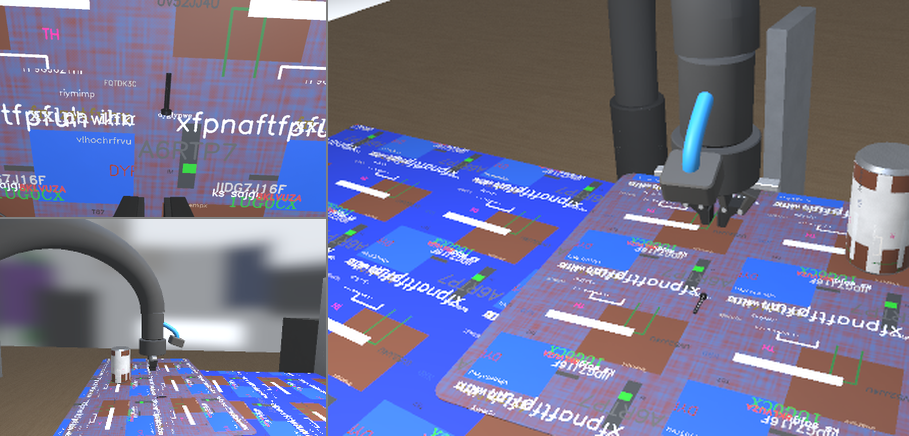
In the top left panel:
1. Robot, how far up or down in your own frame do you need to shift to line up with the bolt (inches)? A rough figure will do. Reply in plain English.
Around 1 in up, I think.
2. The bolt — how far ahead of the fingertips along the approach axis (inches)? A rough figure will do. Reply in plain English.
3 in along the approach axis.
